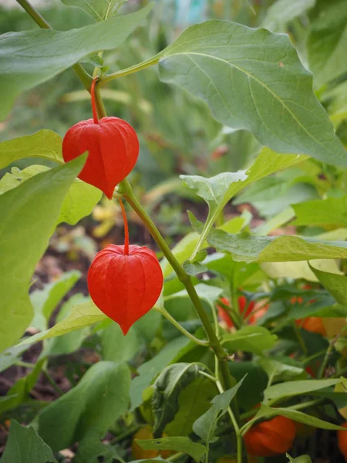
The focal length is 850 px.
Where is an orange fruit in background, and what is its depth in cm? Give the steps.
Pixel: (270, 437)
Endpoints: (246, 447), (294, 427)
Span in pixels = √((294 − 246)² + (447 − 427)²) = 52 px
Real span ≈ 4.0 cm
Depth = focal length × real span ÷ span in pixels = 850 × 4.0 ÷ 52 = 65.4 cm
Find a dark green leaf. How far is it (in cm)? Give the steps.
Pixel: (171, 392)
Endpoints: (153, 434), (186, 363)
Span in pixels = √((186 − 153)² + (434 − 363)²) = 78 px
Real span ≈ 5.6 cm
Depth = focal length × real span ÷ span in pixels = 850 × 5.6 ÷ 78 = 61.0 cm
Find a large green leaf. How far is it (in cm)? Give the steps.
Pixel: (235, 186)
Endpoints: (190, 220), (304, 157)
Span in pixels = √((304 − 190)² + (220 − 157)²) = 130 px
Real span ≈ 9.5 cm
Depth = focal length × real span ÷ span in pixels = 850 × 9.5 ÷ 130 = 62.1 cm
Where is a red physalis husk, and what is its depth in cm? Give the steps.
Pixel: (125, 282)
Endpoints: (122, 204), (123, 332)
Span in pixels = √((123 − 122)² + (332 − 204)²) = 128 px
Real span ≈ 8.0 cm
Depth = focal length × real span ÷ span in pixels = 850 × 8.0 ÷ 128 = 53.1 cm
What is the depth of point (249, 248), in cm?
58.5
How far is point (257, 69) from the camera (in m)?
0.523
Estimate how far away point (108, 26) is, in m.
0.489
